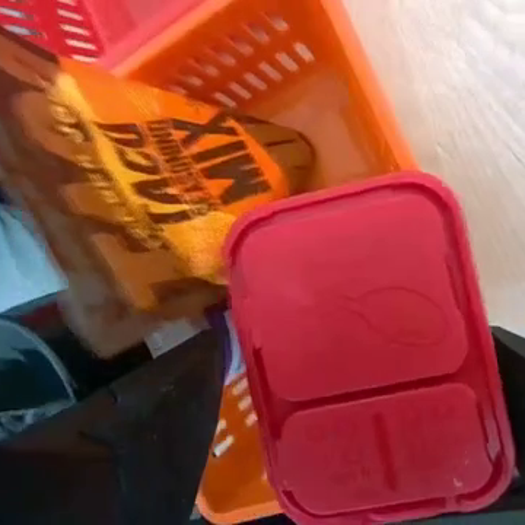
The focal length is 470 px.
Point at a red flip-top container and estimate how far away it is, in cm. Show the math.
Location: (358, 305)
Opposite edges: (249, 381), (487, 330)
Apparent size = √((487 − 249)² + (381 − 330)²) = 243 px
Physical size ≈ 4.1 cm
Depth = focal length × physical size ÷ apparent size = 470 × 4.1 ÷ 243 = 7.9 cm
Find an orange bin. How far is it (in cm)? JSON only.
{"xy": [264, 57], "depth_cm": 16.8}
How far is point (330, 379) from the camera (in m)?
0.08
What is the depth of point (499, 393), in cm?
7.7
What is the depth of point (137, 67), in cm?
15.0
